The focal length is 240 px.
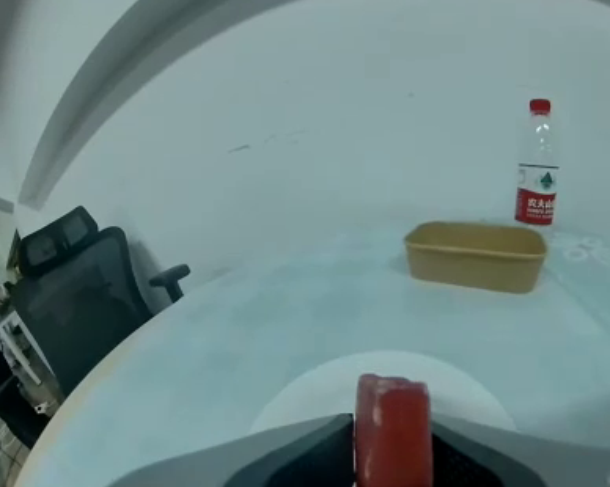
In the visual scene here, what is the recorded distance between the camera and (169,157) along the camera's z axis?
807 mm

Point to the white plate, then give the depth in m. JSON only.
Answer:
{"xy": [310, 388], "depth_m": 0.142}

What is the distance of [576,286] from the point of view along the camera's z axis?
157mm

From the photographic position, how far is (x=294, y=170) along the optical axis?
2.094ft

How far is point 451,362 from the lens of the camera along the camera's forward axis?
0.132 meters

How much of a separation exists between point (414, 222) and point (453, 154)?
0.181 metres

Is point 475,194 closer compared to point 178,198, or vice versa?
point 475,194

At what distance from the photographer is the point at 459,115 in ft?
1.426

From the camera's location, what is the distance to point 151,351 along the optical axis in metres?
0.256

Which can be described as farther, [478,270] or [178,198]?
[178,198]

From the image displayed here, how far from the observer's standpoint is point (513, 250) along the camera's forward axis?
9.54 inches

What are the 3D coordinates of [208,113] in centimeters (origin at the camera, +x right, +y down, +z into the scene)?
(-28.9, -38.1, 69.2)

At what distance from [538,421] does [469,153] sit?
53.9 centimetres

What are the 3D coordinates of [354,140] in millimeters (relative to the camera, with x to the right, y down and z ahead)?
(106, -245, 551)

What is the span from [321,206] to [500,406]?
588 millimetres

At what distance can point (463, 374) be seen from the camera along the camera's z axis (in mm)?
111

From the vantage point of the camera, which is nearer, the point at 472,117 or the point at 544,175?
the point at 544,175

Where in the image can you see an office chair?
(84, 297)

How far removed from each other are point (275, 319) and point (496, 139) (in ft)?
1.852
